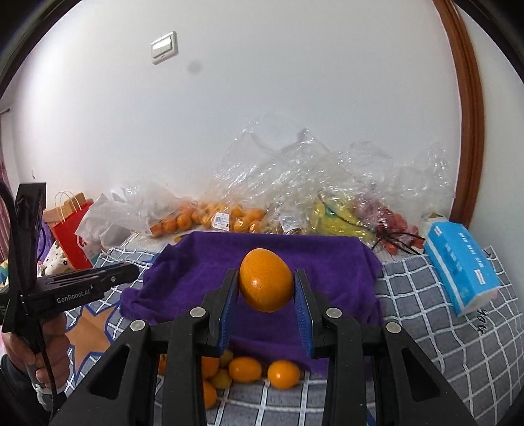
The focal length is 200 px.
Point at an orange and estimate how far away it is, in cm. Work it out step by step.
Position in the image: (266, 286)
Opposite edges: (241, 293), (287, 267)
Span in pixels = sqrt((287 - 241)^2 + (293 - 267)^2) = 53 px
True span ≈ 3.0 cm
Depth = focal length * true span / span in pixels = 200 * 3.0 / 53 = 11.3 cm
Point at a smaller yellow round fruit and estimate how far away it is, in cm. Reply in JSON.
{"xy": [221, 380], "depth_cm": 16.4}
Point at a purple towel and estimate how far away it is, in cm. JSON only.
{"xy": [341, 268], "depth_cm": 29.9}
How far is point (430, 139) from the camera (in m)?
0.343
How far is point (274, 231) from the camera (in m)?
0.400
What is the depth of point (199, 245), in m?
0.392
